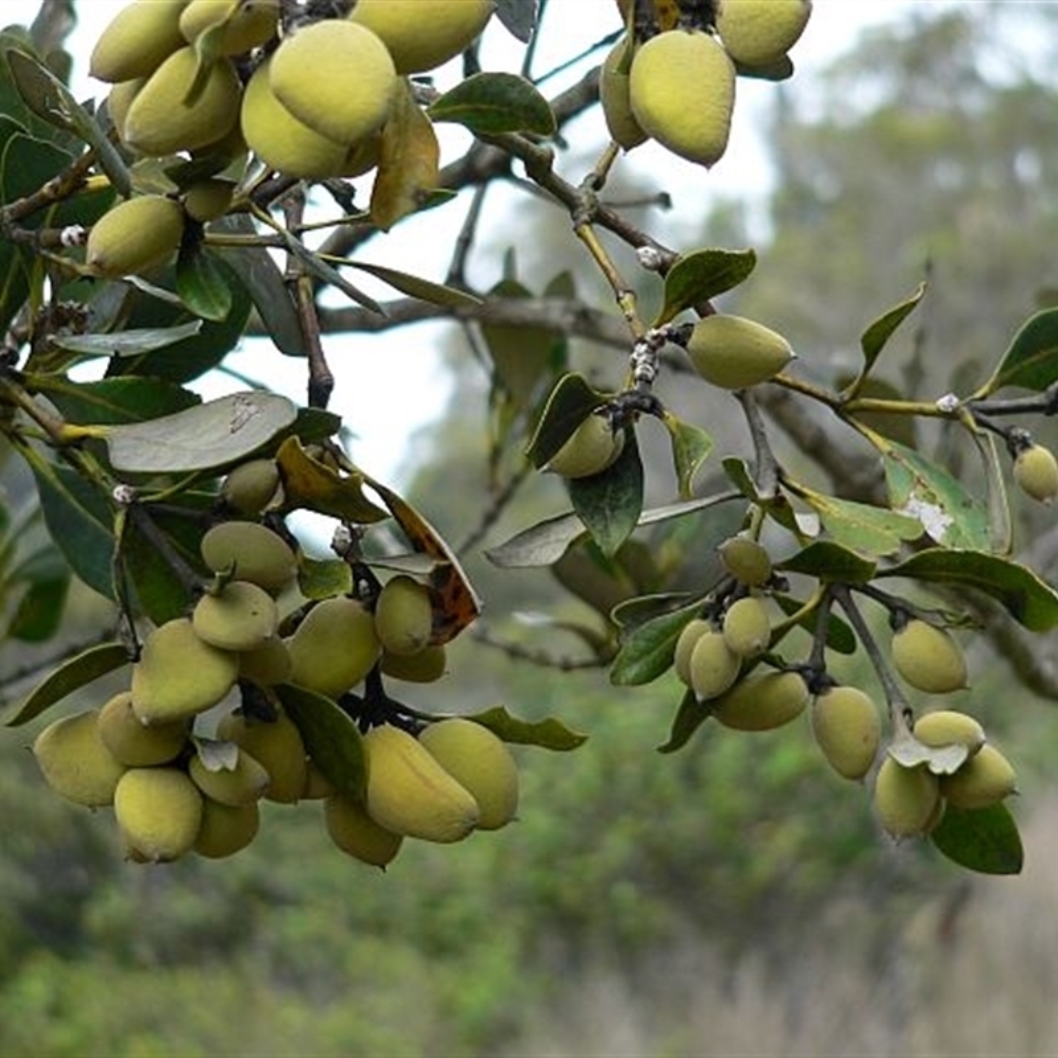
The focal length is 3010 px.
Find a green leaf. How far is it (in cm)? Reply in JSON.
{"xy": [200, 434], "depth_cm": 66.0}
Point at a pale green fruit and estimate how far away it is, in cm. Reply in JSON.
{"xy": [684, 93], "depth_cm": 64.2}
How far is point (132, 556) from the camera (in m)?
0.699
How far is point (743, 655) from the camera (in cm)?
71.5
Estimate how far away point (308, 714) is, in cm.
66.4
